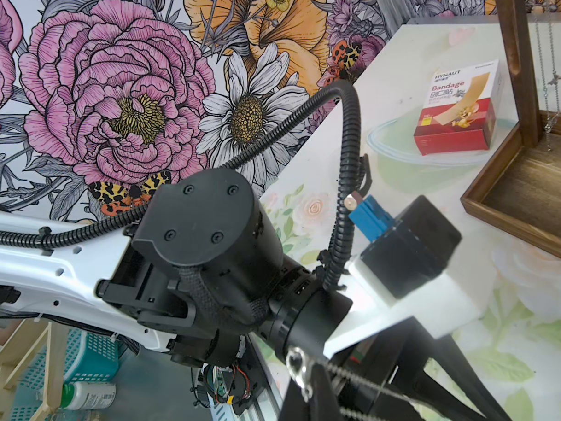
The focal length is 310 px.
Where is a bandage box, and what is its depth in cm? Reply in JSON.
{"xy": [455, 124], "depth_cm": 46.7}
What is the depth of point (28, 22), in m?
0.50
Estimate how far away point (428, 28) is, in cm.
69.6
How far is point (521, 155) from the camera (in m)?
0.42
